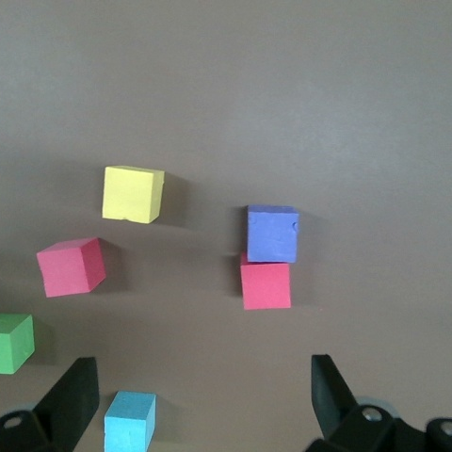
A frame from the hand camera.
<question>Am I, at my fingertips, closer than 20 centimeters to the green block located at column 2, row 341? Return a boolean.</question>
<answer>false</answer>
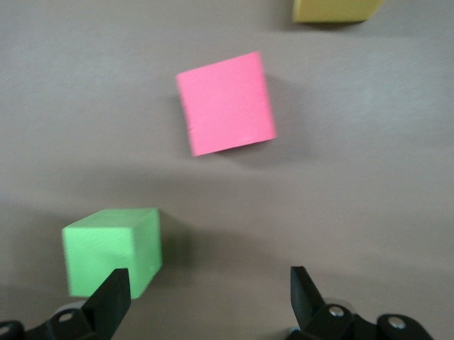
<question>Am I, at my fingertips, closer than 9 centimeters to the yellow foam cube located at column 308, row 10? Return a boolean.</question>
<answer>false</answer>
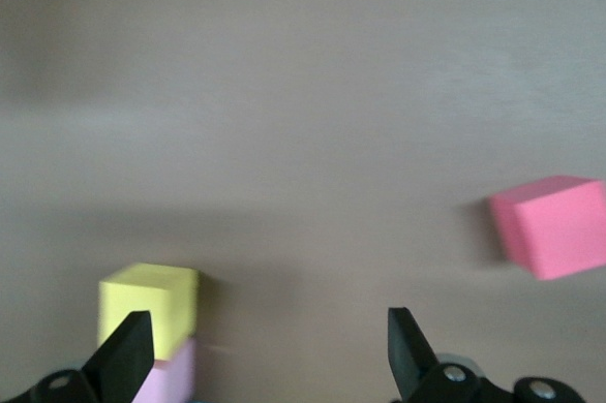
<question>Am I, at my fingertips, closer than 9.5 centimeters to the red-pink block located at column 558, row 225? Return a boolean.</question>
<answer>false</answer>
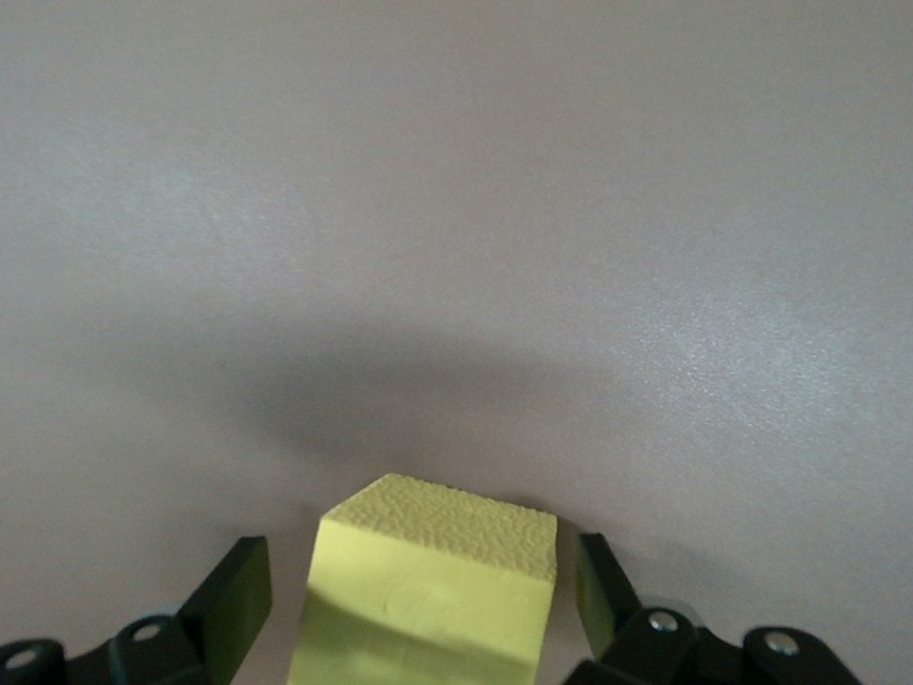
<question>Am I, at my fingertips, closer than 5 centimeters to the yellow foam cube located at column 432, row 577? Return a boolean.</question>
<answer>true</answer>
